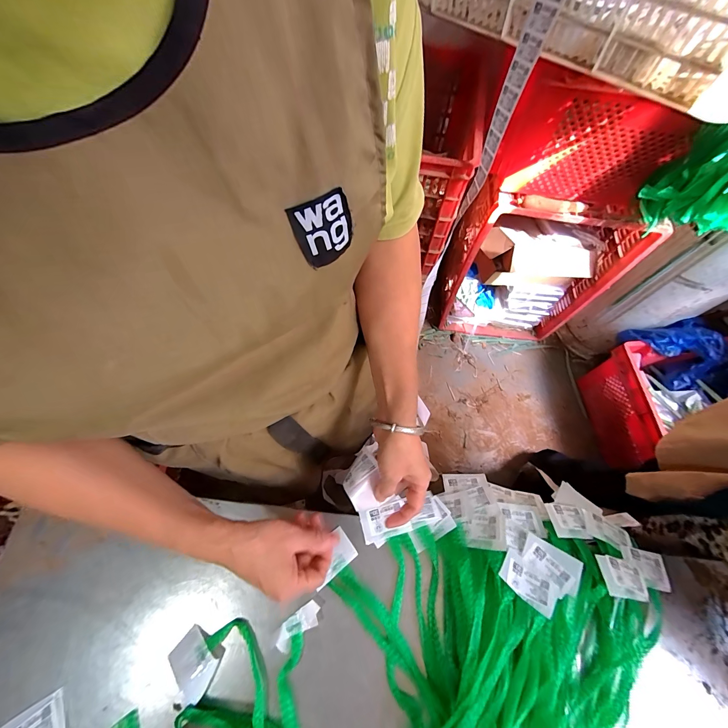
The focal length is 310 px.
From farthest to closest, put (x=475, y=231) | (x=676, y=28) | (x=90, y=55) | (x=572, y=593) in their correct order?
(x=475, y=231) → (x=676, y=28) → (x=572, y=593) → (x=90, y=55)

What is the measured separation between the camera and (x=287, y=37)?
13.8cm

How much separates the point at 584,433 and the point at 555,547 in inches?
45.63

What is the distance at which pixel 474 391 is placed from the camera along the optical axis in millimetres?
1360

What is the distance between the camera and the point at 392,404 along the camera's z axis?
0.344 m

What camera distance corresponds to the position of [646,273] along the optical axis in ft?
3.586

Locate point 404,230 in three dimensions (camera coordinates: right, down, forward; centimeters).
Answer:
(4.1, -13.6, 31.9)

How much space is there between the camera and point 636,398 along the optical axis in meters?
1.075

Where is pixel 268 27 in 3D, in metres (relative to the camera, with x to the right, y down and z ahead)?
(-0.040, -0.142, 0.132)

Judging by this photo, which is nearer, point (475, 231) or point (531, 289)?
point (475, 231)

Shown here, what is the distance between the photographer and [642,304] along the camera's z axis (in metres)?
1.153

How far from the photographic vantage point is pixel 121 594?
1.217 ft

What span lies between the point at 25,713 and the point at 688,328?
174.0 centimetres

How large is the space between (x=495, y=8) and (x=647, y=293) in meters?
1.033

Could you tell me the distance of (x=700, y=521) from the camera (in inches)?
17.11

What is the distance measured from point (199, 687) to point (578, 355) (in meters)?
1.637

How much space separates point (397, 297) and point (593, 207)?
0.879m

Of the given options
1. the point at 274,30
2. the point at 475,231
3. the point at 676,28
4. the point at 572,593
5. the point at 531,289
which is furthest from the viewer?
the point at 531,289

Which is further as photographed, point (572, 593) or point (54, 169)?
point (572, 593)

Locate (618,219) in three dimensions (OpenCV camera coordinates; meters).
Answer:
(0.690, -0.392, 0.851)

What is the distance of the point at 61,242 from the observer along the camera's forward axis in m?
0.140

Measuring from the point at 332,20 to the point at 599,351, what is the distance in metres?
1.546

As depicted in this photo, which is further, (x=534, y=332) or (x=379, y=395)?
(x=534, y=332)
